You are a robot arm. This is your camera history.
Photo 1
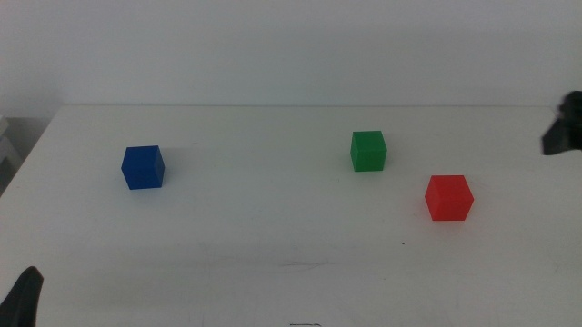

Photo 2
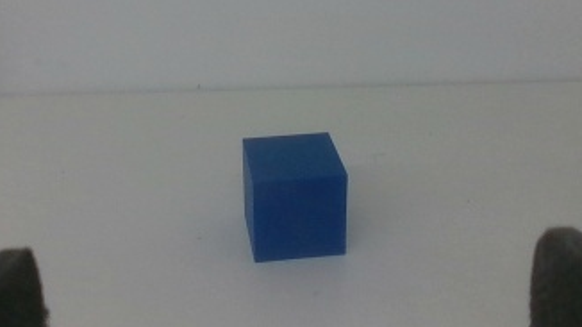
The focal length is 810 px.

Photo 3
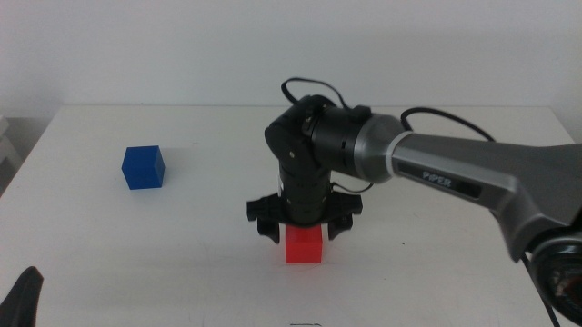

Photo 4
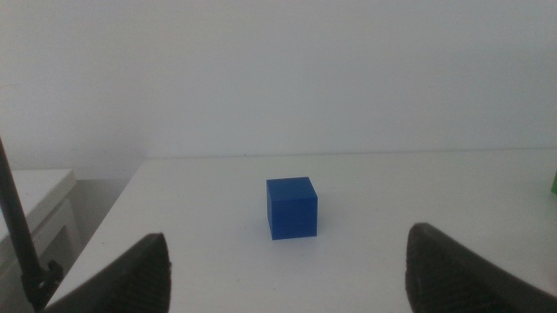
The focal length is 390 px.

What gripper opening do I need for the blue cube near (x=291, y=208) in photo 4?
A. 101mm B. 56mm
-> B.
